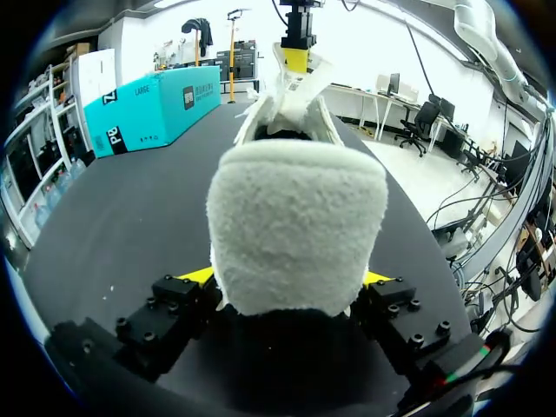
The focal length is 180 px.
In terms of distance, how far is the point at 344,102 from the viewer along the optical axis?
2.82m

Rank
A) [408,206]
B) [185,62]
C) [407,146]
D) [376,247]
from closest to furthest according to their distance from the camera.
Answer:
[376,247], [408,206], [185,62], [407,146]

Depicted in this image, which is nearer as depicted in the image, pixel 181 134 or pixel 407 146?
pixel 181 134

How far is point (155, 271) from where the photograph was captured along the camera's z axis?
0.397ft

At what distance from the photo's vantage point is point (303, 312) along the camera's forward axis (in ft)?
0.20

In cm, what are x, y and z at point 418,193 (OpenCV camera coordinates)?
(142.3, -9.5, 156.8)

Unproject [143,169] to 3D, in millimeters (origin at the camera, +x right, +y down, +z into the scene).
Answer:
(-238, -55, 239)

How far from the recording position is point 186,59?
68.52 inches

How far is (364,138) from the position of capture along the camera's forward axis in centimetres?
254.3

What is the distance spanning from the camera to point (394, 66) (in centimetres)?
223.7

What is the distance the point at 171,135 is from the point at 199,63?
2.55m

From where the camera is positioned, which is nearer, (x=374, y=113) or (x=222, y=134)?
(x=222, y=134)

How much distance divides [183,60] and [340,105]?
8.969 feet

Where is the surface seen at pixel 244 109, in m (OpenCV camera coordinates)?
(-0.128, -0.299, 0.524)

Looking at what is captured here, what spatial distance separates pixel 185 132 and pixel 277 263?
0.43 metres

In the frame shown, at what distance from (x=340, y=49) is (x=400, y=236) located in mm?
3345

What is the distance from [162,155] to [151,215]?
0.17 meters

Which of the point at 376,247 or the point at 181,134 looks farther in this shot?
the point at 181,134

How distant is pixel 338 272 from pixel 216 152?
0.28 metres

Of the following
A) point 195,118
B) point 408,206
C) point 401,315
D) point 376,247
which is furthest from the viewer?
point 195,118

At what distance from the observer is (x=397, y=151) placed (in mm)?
2340

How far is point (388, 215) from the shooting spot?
0.19 m

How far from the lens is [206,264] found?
0.441 ft
